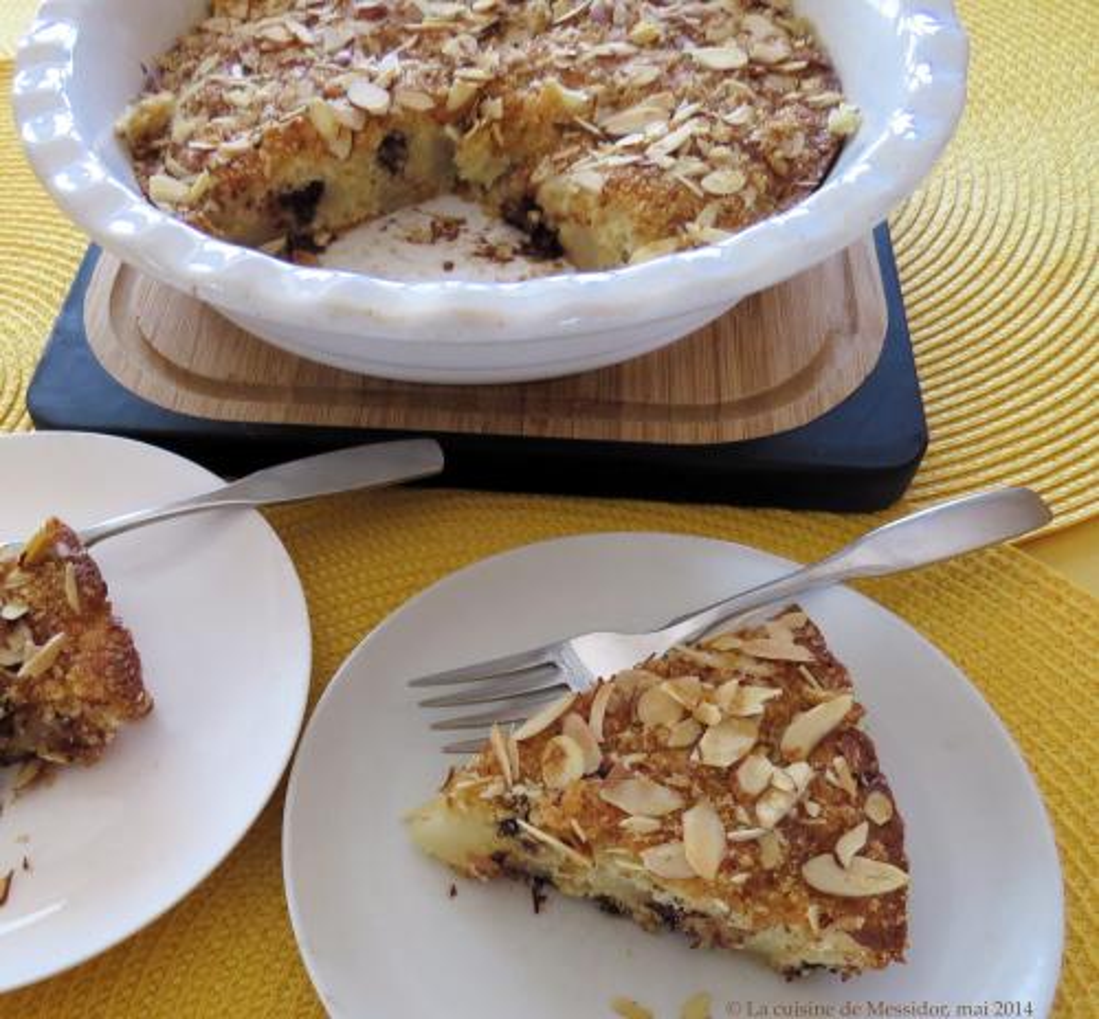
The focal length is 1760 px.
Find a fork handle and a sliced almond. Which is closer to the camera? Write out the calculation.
Fork handle: at (893, 550), depth ≈ 46.0 cm
Sliced almond: at (853, 877), depth ≈ 39.1 cm
Depths: 39.1 < 46.0
Answer: sliced almond
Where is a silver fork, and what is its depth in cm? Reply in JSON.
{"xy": [638, 646], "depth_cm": 44.4}
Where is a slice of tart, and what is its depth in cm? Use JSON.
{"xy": [700, 802], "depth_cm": 39.9}
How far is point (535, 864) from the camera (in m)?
0.410
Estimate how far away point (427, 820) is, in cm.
41.2
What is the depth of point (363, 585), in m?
0.481
